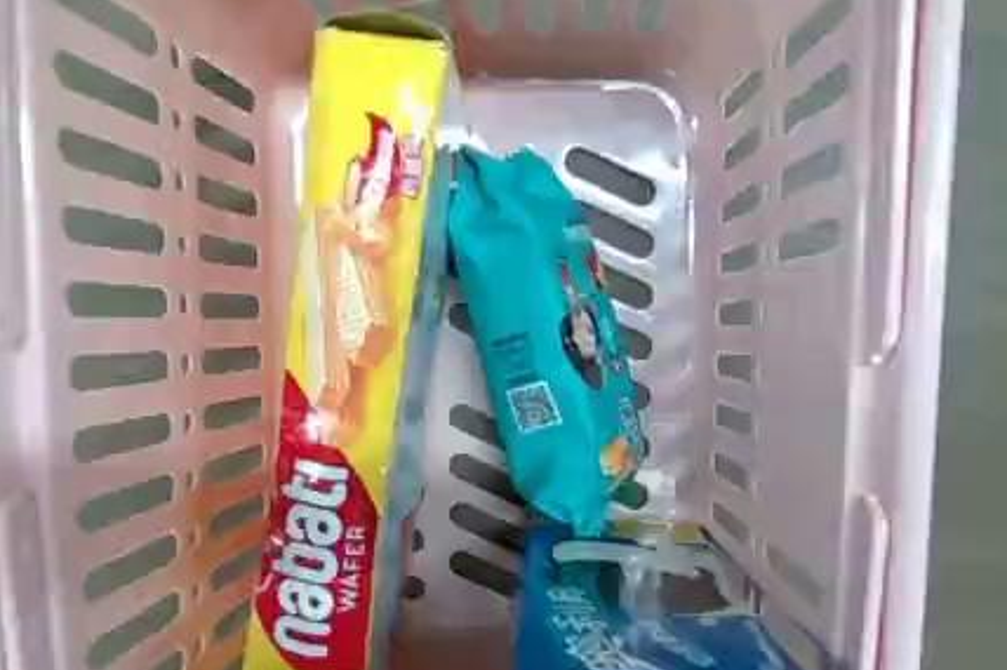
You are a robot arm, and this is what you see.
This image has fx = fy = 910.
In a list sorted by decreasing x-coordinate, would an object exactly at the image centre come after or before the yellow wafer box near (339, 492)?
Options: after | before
before
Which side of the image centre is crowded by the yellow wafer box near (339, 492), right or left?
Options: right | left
left
